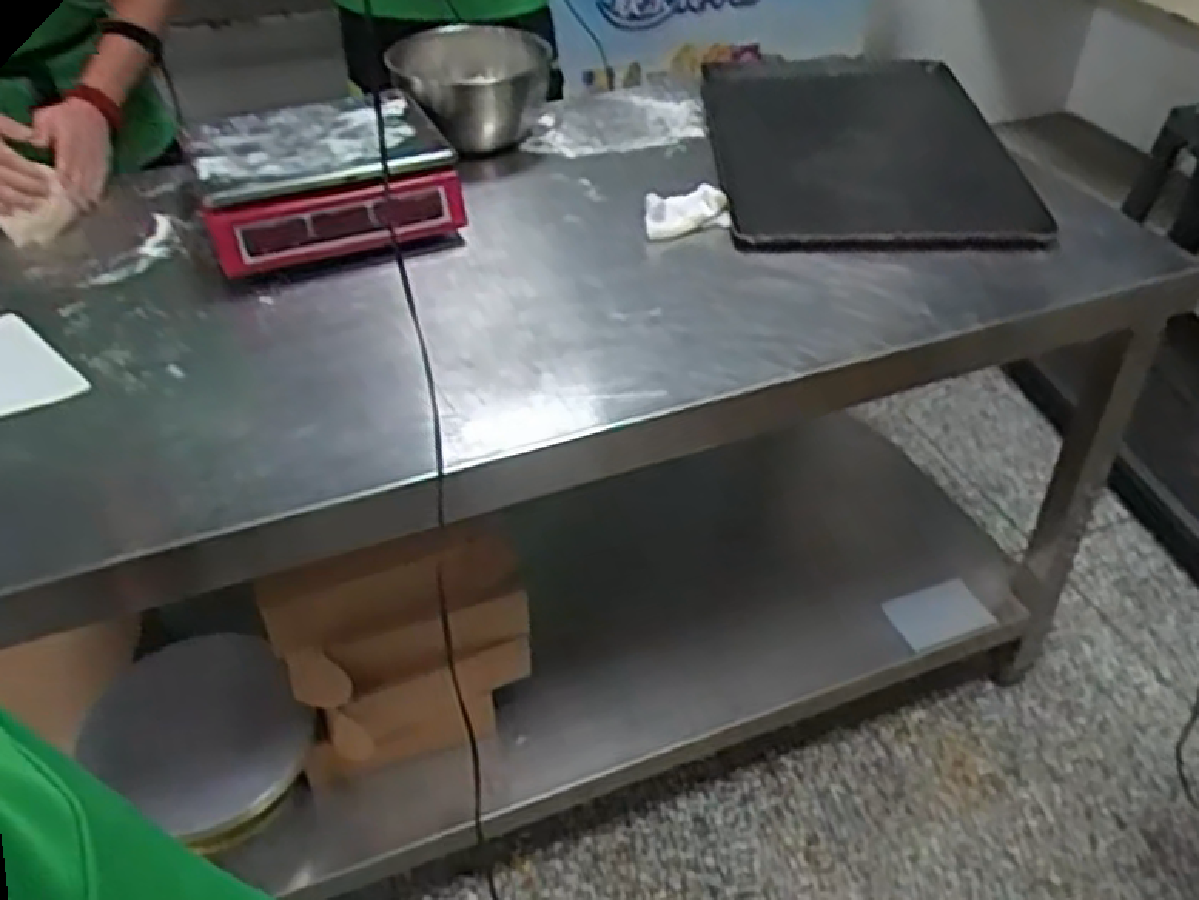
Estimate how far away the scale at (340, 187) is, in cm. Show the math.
Opposite edges: (200, 204), (457, 154)
Real span ≈ 33.8 cm
Span in the image = sqrt((457 - 200)^2 + (204 - 154)^2) = 262 px
Focal length ≈ 1070 px
Distance from the camera = focal length * real span / span in the image = 1070 * 33.8 / 262 = 138.0 cm
